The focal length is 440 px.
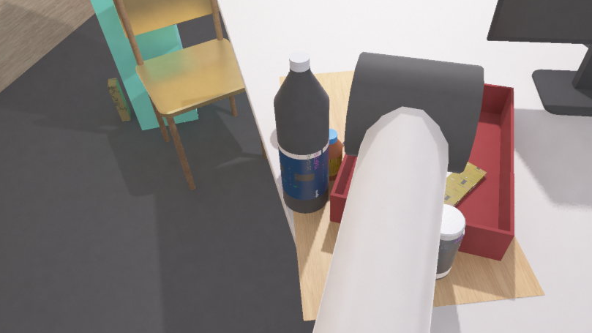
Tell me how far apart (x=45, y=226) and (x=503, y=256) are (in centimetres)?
189.0

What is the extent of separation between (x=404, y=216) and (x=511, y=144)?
70.2 cm

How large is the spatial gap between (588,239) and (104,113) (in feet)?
7.785

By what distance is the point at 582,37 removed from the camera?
936 millimetres

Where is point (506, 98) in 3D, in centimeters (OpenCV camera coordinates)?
(46.1, -14.9, 96.3)

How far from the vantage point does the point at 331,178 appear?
0.880 metres

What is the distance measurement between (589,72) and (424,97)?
3.163 feet

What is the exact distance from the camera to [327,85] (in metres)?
1.107

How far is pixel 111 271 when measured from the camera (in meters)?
1.784

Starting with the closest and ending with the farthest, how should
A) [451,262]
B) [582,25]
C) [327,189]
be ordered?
1. [451,262]
2. [327,189]
3. [582,25]

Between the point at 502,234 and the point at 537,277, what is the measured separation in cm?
10.5

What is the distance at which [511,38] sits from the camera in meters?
0.960

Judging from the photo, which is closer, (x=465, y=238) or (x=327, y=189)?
(x=465, y=238)

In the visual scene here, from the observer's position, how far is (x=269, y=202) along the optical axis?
1989 millimetres

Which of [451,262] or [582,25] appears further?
[582,25]

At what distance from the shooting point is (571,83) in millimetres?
1054

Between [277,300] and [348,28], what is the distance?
100.2 centimetres

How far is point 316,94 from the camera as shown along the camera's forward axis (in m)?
0.662

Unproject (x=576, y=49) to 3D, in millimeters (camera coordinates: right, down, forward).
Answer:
(749, -313, 1170)

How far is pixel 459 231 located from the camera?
2.082 feet

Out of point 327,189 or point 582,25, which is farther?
point 582,25

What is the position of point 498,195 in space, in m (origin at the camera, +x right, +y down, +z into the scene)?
(0.386, 0.056, 0.836)

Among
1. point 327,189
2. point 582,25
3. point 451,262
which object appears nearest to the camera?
point 451,262
